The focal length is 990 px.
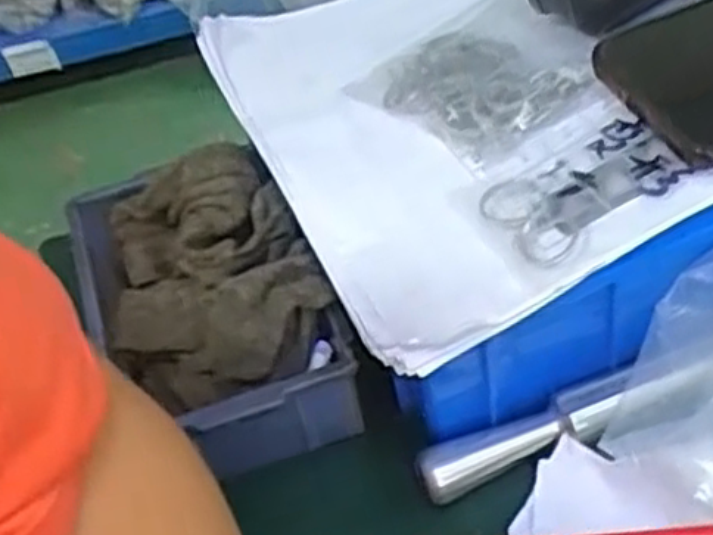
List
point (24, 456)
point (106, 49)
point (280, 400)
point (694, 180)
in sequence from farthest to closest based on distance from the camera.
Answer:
point (106, 49) > point (280, 400) > point (694, 180) > point (24, 456)

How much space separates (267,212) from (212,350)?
0.200 feet

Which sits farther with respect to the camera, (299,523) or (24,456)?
(299,523)

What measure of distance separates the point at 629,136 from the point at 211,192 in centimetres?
17.9

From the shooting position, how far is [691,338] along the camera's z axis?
0.384m

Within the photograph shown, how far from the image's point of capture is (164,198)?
441mm

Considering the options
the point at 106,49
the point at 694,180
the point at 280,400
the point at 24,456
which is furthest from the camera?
the point at 106,49

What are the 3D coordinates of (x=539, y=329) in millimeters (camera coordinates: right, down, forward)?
(76, 26, 405)

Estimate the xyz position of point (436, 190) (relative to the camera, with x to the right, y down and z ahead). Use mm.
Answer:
(30, -29, 371)

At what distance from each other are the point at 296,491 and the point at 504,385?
0.094 meters

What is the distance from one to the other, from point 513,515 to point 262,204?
16.6 cm

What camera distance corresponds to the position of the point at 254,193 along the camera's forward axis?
43.0 centimetres

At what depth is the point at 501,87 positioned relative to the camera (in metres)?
0.382

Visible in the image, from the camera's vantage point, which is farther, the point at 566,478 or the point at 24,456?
the point at 566,478

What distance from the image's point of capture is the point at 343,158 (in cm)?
40.3

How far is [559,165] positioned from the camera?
1.149 ft

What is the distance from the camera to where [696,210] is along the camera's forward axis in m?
0.326

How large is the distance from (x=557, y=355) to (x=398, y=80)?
13.2cm

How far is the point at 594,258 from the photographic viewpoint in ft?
1.057

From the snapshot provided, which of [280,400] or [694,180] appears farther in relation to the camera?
[280,400]

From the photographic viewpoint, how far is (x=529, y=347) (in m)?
0.404

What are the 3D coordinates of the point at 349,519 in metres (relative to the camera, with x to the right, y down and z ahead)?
(-0.002, 0.097, 0.379)

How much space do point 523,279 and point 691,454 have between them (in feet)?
0.361
